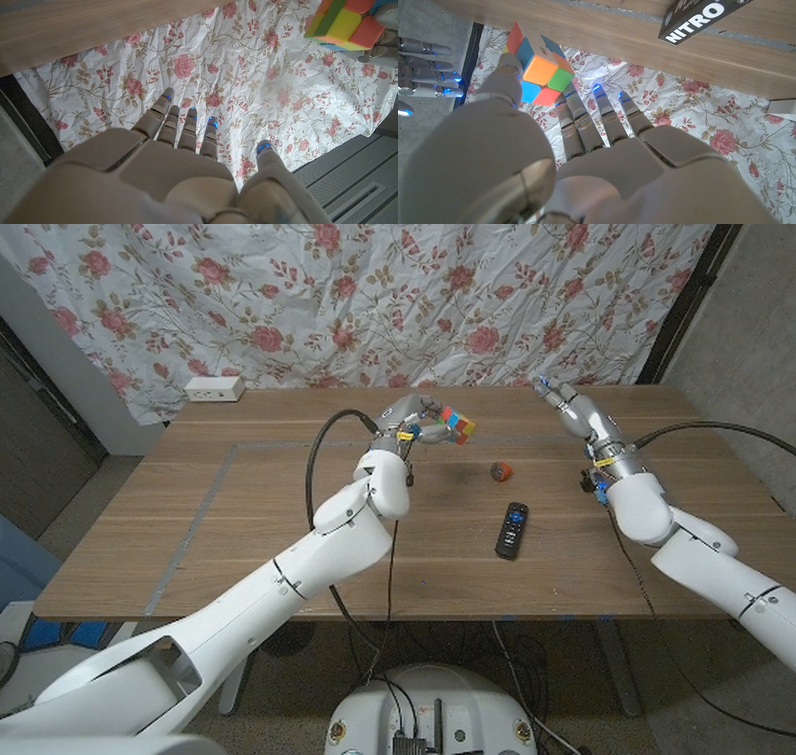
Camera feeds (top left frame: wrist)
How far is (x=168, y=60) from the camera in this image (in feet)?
1.68

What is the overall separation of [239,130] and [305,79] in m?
0.38

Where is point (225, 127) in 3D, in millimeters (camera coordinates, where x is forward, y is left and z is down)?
(623, -108, 45)

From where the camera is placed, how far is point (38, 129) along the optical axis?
46.7 centimetres

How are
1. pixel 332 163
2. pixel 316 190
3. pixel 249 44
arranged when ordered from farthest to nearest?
pixel 332 163
pixel 316 190
pixel 249 44

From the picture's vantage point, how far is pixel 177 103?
0.55 m

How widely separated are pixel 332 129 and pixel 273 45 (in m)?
0.59

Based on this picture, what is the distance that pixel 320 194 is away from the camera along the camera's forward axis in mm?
1253

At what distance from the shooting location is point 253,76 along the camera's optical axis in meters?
0.60

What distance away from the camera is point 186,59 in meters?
0.53

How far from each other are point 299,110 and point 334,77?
0.22 m

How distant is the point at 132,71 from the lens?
49.2 cm

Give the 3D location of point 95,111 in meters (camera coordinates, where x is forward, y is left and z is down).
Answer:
(0.490, 0.375, -0.017)

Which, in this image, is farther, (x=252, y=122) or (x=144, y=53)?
(x=252, y=122)

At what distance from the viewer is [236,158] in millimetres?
677

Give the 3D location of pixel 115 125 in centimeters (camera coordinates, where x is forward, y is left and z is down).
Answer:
(51.5, 31.8, 2.9)

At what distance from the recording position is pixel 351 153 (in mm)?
1443

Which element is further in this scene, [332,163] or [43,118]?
[332,163]

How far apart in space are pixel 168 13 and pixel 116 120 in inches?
14.89

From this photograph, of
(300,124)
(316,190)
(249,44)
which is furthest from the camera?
(316,190)

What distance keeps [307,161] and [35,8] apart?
111.7 centimetres

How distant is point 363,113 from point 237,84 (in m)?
0.81

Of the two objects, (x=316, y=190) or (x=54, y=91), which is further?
(x=316, y=190)
